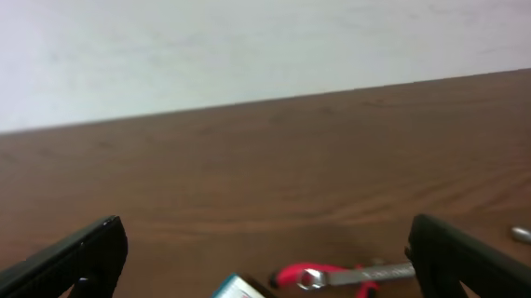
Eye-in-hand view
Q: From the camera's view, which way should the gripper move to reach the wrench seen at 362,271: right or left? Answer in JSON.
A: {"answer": "right"}
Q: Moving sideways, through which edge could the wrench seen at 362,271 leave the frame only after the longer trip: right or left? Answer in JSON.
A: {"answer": "left"}
